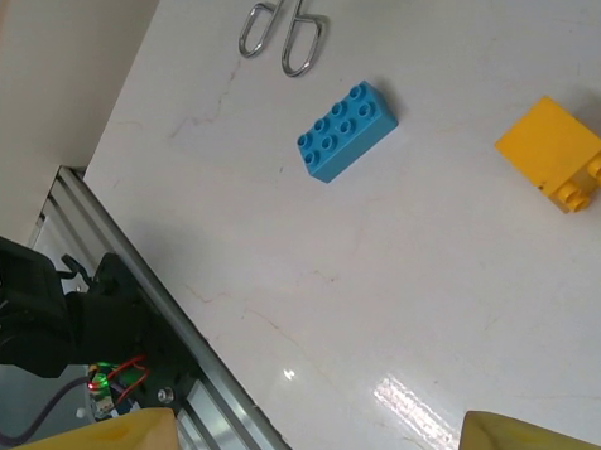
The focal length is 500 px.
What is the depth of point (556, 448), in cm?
7.5
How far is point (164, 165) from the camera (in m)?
0.491
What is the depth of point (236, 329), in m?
0.381
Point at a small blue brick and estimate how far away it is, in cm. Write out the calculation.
Pixel: (357, 121)
Edges: (305, 164), (383, 100)
Apparent span = sqrt((383 - 305)^2 + (164 - 100)^2) = 101 px
Actual span: about 6.5 cm
Depth = focal length * actual span / apparent span = 500 * 6.5 / 101 = 32.2 cm
